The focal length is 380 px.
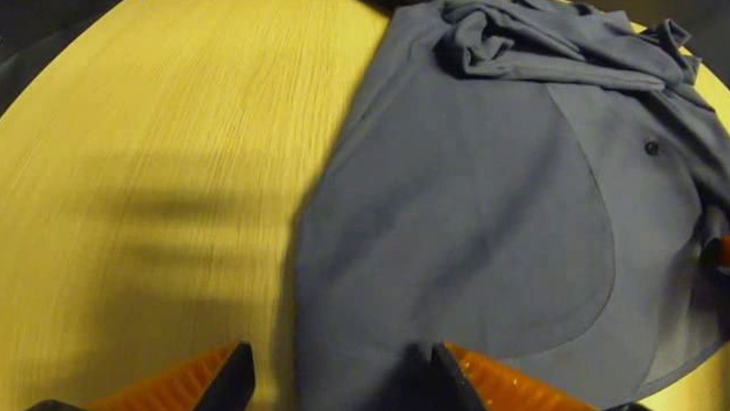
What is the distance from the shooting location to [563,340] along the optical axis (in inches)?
6.34

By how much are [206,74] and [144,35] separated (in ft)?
0.512

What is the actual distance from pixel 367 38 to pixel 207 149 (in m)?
0.193

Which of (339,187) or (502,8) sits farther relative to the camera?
(502,8)

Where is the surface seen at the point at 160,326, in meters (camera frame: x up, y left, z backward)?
(-0.071, 0.102, -0.157)

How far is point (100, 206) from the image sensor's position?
192mm

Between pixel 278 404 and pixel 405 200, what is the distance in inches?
5.44

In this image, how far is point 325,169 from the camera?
0.707 ft

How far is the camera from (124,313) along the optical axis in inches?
6.20

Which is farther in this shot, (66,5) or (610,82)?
(66,5)

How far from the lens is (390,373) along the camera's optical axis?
0.150m

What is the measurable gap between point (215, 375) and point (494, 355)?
0.409 feet

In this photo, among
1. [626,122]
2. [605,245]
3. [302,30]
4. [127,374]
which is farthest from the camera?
[302,30]

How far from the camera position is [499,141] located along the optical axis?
239 mm

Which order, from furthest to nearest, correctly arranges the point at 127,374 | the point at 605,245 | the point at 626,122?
1. the point at 626,122
2. the point at 605,245
3. the point at 127,374

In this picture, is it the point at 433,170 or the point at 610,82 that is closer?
the point at 433,170

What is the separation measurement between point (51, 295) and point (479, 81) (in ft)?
1.159

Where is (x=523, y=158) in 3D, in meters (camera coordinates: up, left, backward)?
(0.035, -0.107, -0.231)

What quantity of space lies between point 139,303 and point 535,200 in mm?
236

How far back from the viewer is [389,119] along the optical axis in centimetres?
24.5

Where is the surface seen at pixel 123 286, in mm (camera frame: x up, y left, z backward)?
(-51, 131, -166)

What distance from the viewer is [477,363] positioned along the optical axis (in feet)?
0.415

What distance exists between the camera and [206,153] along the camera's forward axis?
0.220 m
